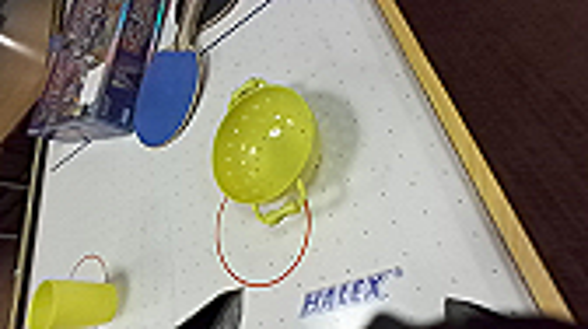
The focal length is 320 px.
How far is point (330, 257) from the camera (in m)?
0.278
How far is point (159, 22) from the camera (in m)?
0.563
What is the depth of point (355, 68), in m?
0.317
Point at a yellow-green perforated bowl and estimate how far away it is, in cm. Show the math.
Location: (267, 134)
Edges: (215, 140), (307, 160)
Apparent span = √((307 - 215)² + (160 - 140)²) = 94 px
True span ≈ 10.2 cm
Distance from the camera = focal length · true span / apparent span = 320 · 10.2 / 94 = 34.7 cm
